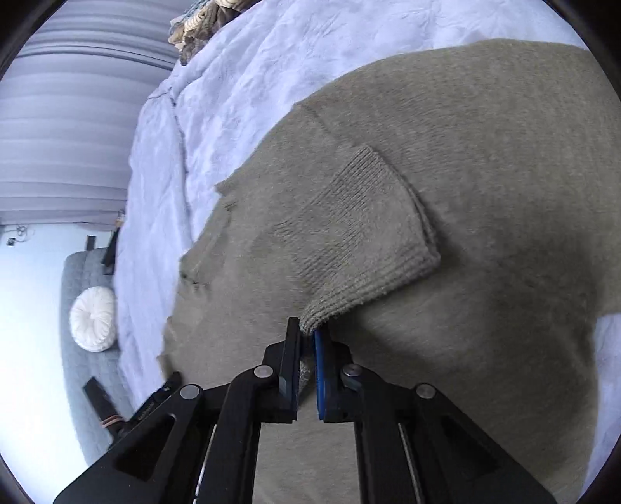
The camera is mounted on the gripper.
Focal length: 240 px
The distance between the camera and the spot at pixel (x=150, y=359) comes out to 17.0 in.
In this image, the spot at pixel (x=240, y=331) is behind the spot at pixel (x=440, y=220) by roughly 3.9 in.
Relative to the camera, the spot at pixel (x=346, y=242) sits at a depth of 5.2 in.
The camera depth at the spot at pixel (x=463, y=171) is 3.5 in.
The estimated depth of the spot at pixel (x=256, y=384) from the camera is 2.9 in.
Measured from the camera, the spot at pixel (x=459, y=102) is 3.2 in away.
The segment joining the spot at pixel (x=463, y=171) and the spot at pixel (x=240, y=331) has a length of 7.8 in.
